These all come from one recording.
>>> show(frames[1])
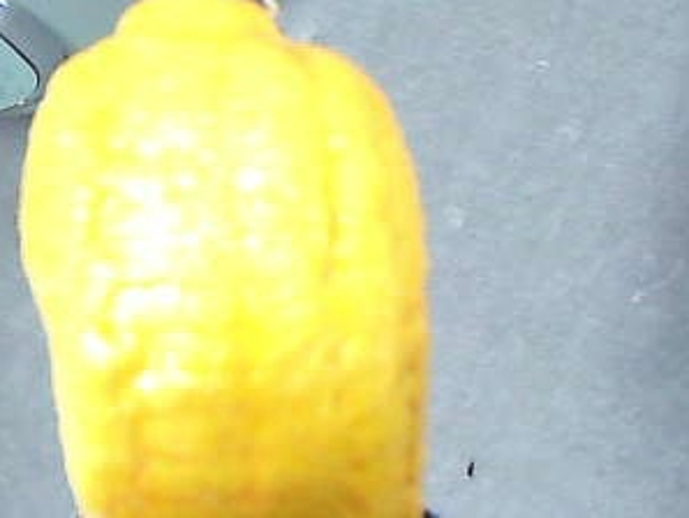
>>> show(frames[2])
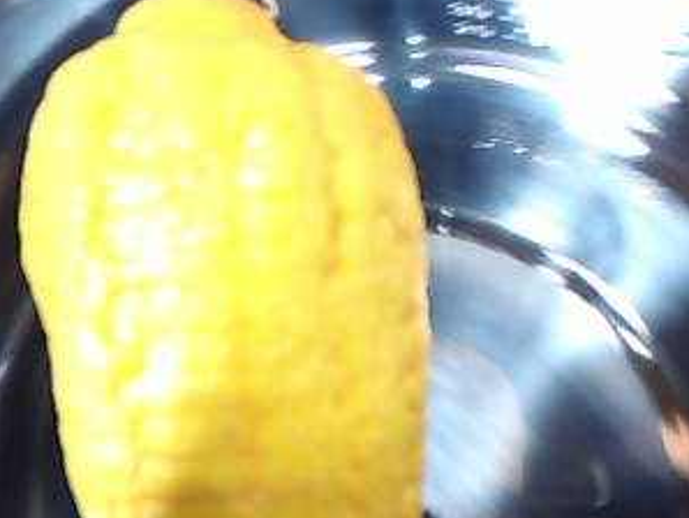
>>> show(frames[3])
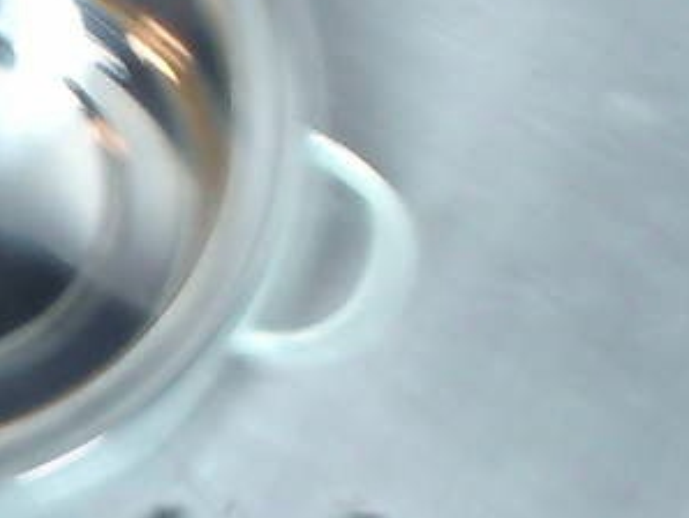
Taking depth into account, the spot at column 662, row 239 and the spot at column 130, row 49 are 10.0 inches apart.
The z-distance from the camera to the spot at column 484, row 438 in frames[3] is 17.3 inches.
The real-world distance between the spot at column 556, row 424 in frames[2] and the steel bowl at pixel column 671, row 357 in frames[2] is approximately 1.1 inches.
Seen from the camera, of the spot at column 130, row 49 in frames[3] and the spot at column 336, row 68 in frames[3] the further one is the spot at column 336, row 68 in frames[3].
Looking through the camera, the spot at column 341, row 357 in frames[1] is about 3.8 inches away.
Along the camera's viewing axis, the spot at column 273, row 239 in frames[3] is 11.7 inches out.
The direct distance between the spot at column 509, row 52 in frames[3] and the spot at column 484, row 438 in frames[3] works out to 7.0 inches.
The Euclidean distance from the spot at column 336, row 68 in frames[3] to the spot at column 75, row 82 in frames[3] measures 5.0 inches.
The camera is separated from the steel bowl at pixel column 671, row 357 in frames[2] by 8.6 inches.
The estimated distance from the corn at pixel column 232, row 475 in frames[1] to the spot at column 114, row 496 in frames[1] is 0.5 inches.
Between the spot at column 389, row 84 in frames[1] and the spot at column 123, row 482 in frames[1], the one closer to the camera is the spot at column 123, row 482 in frames[1].
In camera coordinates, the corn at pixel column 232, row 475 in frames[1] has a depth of 3.7 inches.
